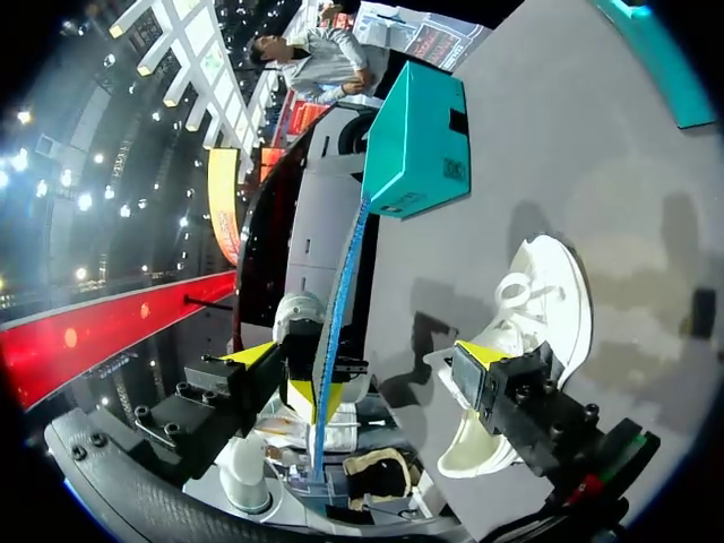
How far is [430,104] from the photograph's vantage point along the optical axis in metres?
0.390

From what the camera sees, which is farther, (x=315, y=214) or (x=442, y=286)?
(x=315, y=214)

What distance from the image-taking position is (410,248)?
679mm

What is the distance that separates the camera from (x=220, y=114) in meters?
4.217

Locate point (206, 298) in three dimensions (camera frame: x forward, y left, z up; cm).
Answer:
(496.7, 402.7, -94.2)

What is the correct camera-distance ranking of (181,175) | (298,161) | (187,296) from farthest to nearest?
(187,296), (181,175), (298,161)

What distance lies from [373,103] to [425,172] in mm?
3172

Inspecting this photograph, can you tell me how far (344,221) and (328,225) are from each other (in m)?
0.188

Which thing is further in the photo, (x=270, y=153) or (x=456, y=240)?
(x=270, y=153)

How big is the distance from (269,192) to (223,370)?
110.86 inches

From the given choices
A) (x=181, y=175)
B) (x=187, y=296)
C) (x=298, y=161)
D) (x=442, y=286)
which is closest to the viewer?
(x=442, y=286)

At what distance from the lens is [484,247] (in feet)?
1.200

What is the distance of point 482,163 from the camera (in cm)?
37.4

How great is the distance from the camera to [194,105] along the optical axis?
11.844ft

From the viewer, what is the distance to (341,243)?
269.9 cm

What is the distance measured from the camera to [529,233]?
0.880ft

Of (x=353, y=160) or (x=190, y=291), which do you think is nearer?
(x=353, y=160)

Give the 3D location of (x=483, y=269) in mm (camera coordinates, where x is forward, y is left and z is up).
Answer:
(362, -190, -15)

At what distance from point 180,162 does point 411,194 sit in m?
5.660

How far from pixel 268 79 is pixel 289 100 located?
3.961 ft

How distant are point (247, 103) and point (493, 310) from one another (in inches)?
271.54

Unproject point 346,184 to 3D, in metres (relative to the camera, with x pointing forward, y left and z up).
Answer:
(2.701, 0.245, 0.881)

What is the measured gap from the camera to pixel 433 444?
0.387 m
